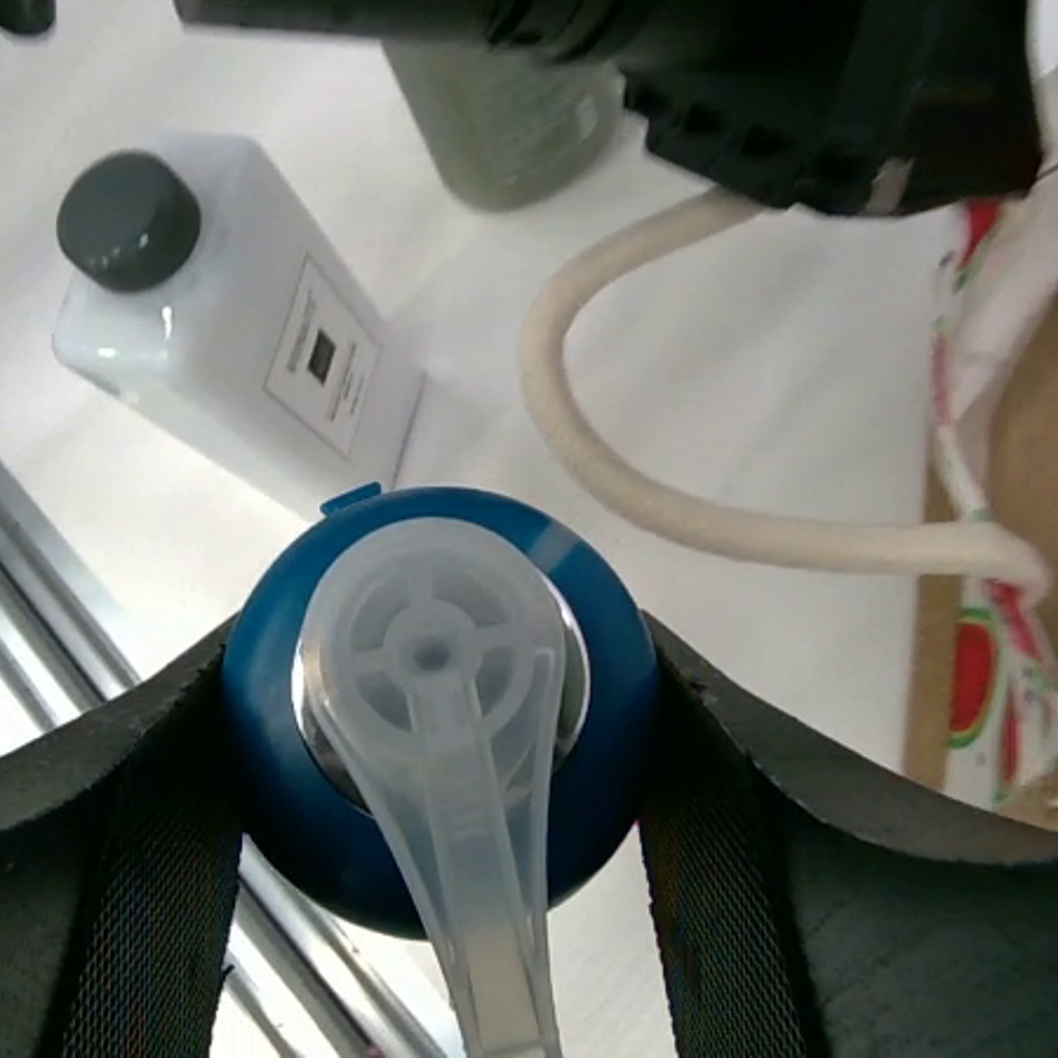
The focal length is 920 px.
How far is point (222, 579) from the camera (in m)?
0.398
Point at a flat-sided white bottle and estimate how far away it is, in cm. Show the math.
Position in the image: (245, 330)
Opposite edges: (170, 431), (309, 213)
Apparent size = √((309 − 170)² + (431 − 213)²) = 259 px
True size ≈ 7.8 cm
Distance = focal length × true size / apparent size = 920 × 7.8 / 259 = 27.7 cm
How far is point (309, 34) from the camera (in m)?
0.144
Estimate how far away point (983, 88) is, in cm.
19.1
